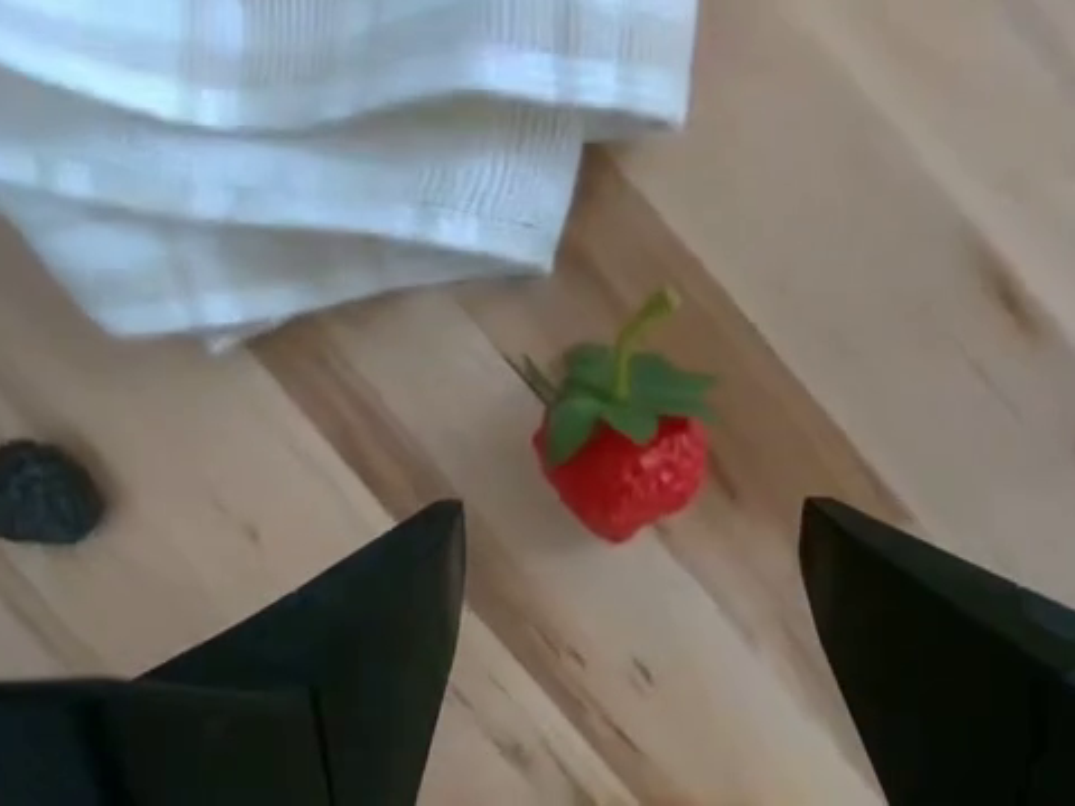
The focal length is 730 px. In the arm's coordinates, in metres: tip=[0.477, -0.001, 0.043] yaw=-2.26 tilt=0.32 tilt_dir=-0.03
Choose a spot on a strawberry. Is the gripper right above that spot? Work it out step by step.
Strawberry: pixel (621, 457)
Going straight down, the gripper lands at: (655, 497)
Offset right in the picture ≈ -0.005 m
Offset up in the picture ≈ 0.008 m
Picture right, in the arm's axes = (cos(yaw), sin(yaw)) = (cos(-2.26), sin(-2.26)) = (-0.636, -0.772)
Picture up, in the arm's axes = (-sin(yaw), cos(yaw)) = (0.772, -0.636)
Move = offset right × picture right + offset up × picture up = -0.005 × (-0.636, -0.772) + 0.008 × (0.772, -0.636) = (0.009, -0.001) m
New position = tip + move = (0.477, -0.001) + (0.009, -0.001) = (0.486, -0.002) m
Length of the move = √(0.009² + (-0.001)²) = 0.009 m
Lined up (within 0.02 m)? 0.009 < 0.02, so yes
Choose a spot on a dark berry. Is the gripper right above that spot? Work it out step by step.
Dark berry: pixel (32, 493)
Going straight down, the gripper lands at: (655, 497)
Offset right in the picture ≈ -0.139 m
Offset up in the picture ≈ -0.007 m
Picture right, in the arm's axes = (cos(yaw), sin(yaw)) = (cos(-2.26), sin(-2.26)) = (-0.636, -0.772)
Picture up, in the arm's axes = (-sin(yaw), cos(yaw)) = (0.772, -0.636)
Move = offset right × picture right + offset up × picture up = -0.139 × (-0.636, -0.772) + (-0.007) × (0.772, -0.636) = (0.083, 0.112) m
New position = tip + move = (0.477, -0.001) + (0.083, 0.112) = (0.560, 0.111) m
Length of the move = √(0.083² + 0.112²) = 0.139 m
Lined up (within 0.02 m)? 0.139 ≥ 0.02, so no
